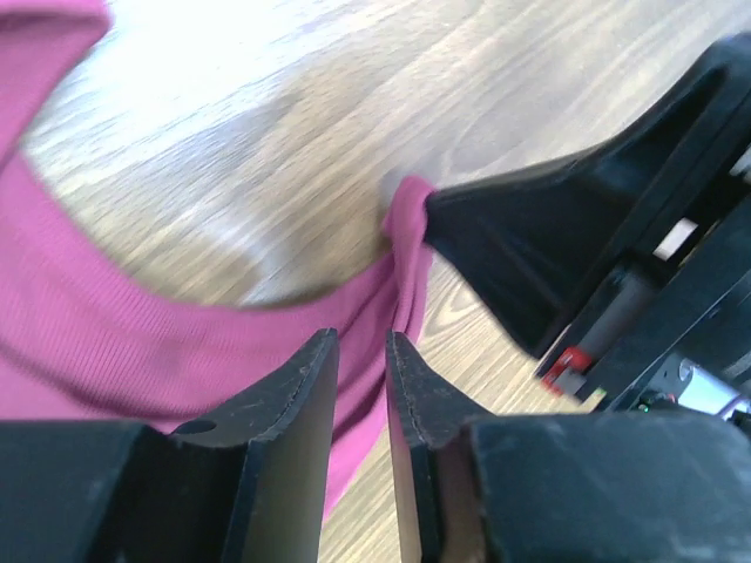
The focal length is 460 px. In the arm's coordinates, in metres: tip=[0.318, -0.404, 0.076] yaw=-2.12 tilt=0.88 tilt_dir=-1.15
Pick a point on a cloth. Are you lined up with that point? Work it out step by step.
Cloth: pixel (95, 346)
Where the gripper would land if lowered straight down: (286, 303)
Gap right in the picture ~ -0.072 m
Gap up in the picture ~ -0.005 m
Picture right, in the arm's axes = (cos(yaw), sin(yaw)) = (cos(-2.12), sin(-2.12)) = (-0.522, -0.853)
Picture up, in the arm's axes = (-sin(yaw), cos(yaw)) = (0.853, -0.522)
Move = gap right * picture right + gap up * picture up = -0.072 * (-0.522, -0.853) + (-0.005) * (0.853, -0.522) = (0.033, 0.064) m
Goal = tip + move = (0.318, -0.404) + (0.033, 0.064) = (0.351, -0.340) m
Distance to move = sqrt(0.033**2 + 0.064**2) = 0.072 m
Lined up (within 0.02 m)? 0.072 >= 0.02, so no
